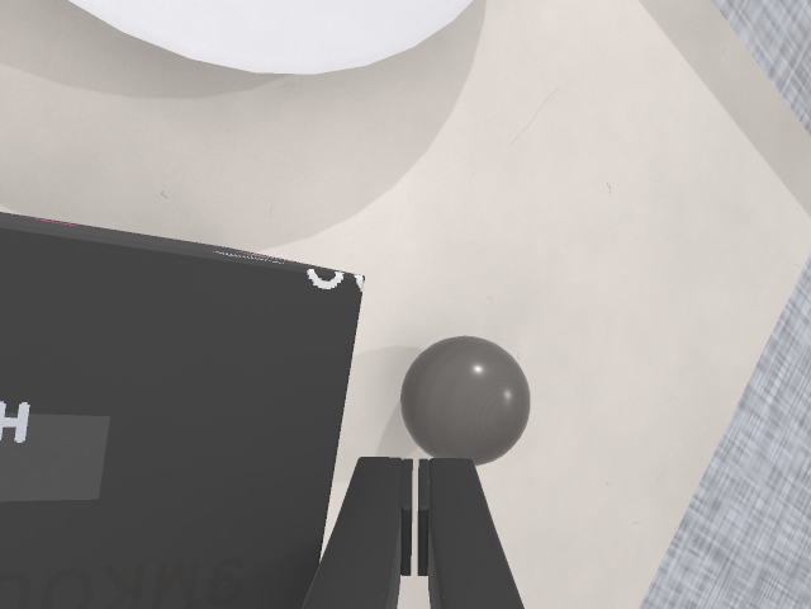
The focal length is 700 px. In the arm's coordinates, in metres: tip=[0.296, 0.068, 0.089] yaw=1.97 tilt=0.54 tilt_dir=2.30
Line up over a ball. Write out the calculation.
Ball: pixel (465, 400)
Going straight down, the gripper lands at: (292, 400)
Error right in the image ≈ 0.037 m
Error up in the image ≈ 0.005 m
Image right, in the arm's axes = (cos(yaw), sin(yaw)) = (cos(1.97), sin(1.97)) = (-0.389, 0.921)
Image up, in the arm's axes = (-sin(yaw), cos(yaw)) = (-0.921, -0.389)
Move = error right × image right + error up × image up = 0.037 × (-0.389, 0.921) + 0.005 × (-0.921, -0.389) = (-0.019, 0.032) m
Target = tip + move = (0.296, 0.068) + (-0.019, 0.032) = (0.277, 0.100) m
Distance to move = √((-0.019)² + 0.032²) = 0.037 m
Already lined up (within 0.02 m)? 0.037 ≥ 0.02, so no
